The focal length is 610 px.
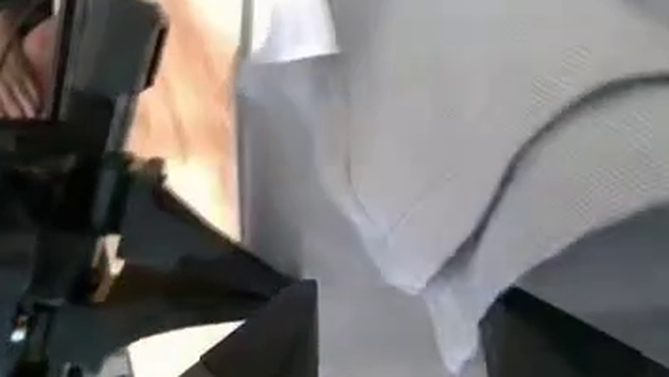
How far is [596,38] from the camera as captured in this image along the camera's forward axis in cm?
10.0

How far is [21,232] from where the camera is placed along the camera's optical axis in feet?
0.524

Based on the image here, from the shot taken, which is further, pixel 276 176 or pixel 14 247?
pixel 276 176

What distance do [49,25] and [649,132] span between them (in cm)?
54.2

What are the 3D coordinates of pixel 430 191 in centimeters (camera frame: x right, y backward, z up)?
(1.8, -11.6, -0.1)

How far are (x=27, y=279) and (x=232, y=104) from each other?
147 millimetres

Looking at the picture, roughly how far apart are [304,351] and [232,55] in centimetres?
23.0

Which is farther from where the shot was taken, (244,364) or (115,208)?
(115,208)

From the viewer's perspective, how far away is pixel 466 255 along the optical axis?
10.9 cm

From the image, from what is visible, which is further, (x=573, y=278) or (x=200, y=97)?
(x=200, y=97)

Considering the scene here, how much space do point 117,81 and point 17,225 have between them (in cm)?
6.1

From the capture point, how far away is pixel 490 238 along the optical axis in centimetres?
10.3

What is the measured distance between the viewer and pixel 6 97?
580mm

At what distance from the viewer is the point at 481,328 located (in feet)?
0.339

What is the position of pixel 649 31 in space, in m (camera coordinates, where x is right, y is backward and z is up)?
(0.051, -0.099, 0.026)

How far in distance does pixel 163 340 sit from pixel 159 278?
20.9cm

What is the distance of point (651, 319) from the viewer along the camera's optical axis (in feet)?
0.389

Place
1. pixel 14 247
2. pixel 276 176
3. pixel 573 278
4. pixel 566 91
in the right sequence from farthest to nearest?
pixel 276 176 > pixel 14 247 > pixel 573 278 > pixel 566 91

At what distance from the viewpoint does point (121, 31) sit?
19.7cm

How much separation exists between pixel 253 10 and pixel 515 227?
0.198m

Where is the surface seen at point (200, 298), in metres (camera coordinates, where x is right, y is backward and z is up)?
(-0.051, -0.233, -0.042)

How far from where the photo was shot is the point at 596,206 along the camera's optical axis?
90 mm

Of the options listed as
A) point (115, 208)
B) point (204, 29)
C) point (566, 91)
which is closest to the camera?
point (566, 91)
